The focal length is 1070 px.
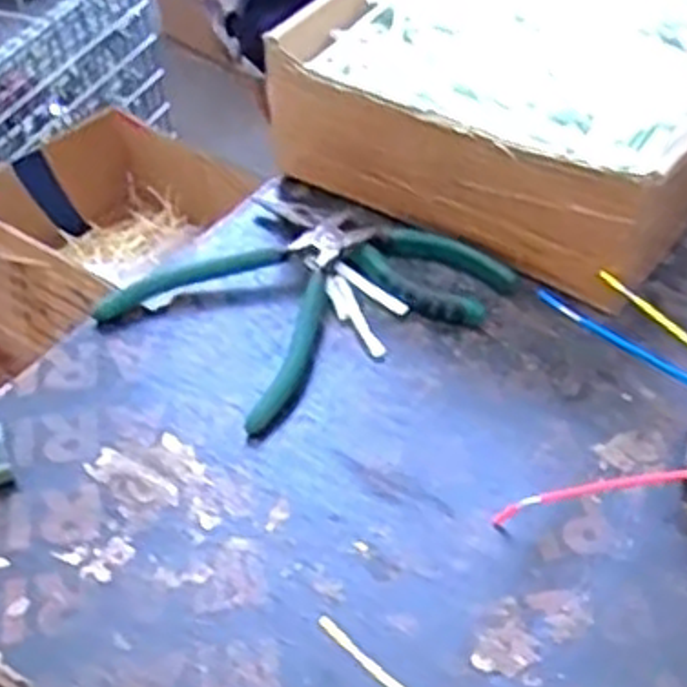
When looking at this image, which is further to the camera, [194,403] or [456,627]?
[194,403]

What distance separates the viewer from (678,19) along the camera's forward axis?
2.300ft

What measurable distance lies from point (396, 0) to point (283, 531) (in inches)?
14.09

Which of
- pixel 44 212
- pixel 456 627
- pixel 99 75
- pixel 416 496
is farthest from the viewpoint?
pixel 99 75

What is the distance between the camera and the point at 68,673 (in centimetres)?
42.1

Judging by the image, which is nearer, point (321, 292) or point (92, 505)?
point (92, 505)

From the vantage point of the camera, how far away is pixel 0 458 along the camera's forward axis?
490mm

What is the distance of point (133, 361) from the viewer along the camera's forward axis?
54.4 centimetres

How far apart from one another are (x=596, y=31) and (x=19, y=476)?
0.435 m

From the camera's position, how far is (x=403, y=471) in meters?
0.495

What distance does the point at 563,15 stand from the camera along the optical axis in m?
0.671

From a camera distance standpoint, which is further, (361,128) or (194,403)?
(361,128)

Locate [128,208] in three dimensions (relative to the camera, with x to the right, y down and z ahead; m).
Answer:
(-0.266, -0.167, 1.330)

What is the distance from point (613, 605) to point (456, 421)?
117 mm

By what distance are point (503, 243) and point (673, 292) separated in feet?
0.323

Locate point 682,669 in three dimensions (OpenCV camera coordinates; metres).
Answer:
(0.136, 0.130, 0.422)

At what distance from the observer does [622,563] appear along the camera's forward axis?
460mm

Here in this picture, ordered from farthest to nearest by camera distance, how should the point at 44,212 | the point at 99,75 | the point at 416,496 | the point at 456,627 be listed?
the point at 99,75
the point at 44,212
the point at 416,496
the point at 456,627

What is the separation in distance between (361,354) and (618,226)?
14.5 centimetres

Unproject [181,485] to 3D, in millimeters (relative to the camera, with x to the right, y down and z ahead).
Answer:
(-74, 65, 488)

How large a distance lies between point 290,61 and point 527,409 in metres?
0.230

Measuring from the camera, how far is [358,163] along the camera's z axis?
61.6cm

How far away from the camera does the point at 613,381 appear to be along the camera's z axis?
1.759 feet
